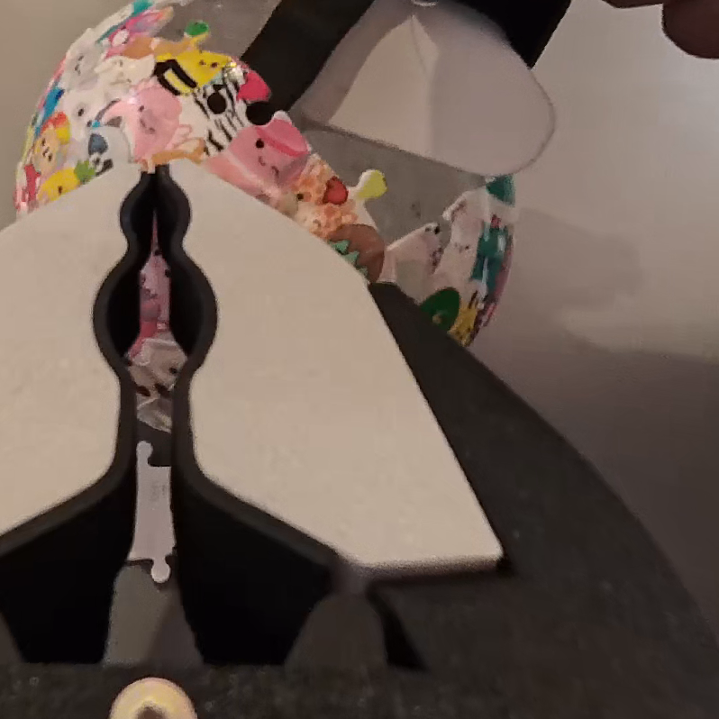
Operator: Which is closest to the camera between the surface at 498,86 and the surface at 461,644?
Robot: surface at 461,644
Operator: Could you work out the distance between the surface at 580,360 and the surface at 461,644? (in cm) Round it. Digits only.
Robot: 23
Operator: Estimate the camera's range to the surface at 314,211. (in cm) Round it. Digits only.
Robot: 14
